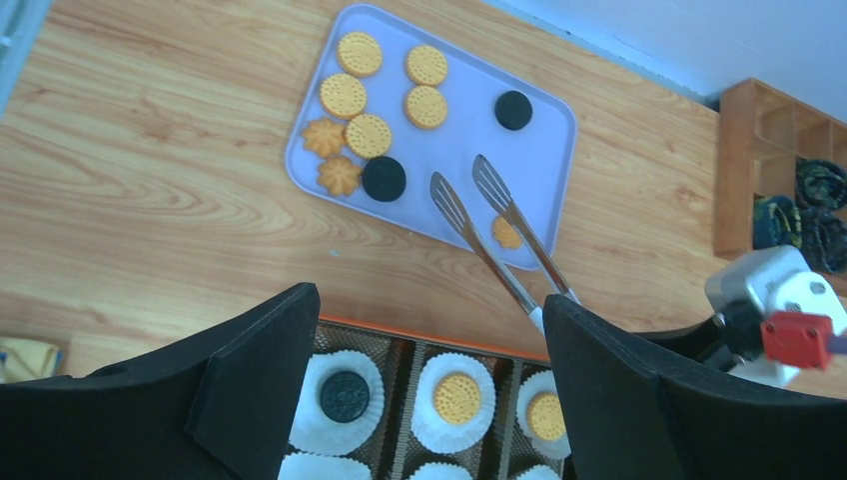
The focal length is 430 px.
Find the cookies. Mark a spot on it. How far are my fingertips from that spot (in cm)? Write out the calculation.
Where the fingertips would meet: pixel (429, 298), depth ~ 14.9 cm
Cookies: pixel (368, 135), depth ~ 44.1 cm
Forward = object depth - fingertip depth = 44.1 - 14.9 = 29.2 cm
Right of the fingertips ~ -6.4 cm
Down from the fingertips ~ -13.0 cm
Total distance = sqrt(forward**2 + right**2 + down**2) = sqrt(29.2**2 + (-6.4)**2 + (-13.0)**2) = 32.6 cm
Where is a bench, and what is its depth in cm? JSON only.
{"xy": [151, 200], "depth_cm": 37.6}
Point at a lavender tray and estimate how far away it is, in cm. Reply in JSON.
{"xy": [544, 140], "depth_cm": 52.6}
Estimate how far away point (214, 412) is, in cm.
8.1
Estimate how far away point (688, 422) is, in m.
0.065
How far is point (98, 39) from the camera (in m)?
0.380
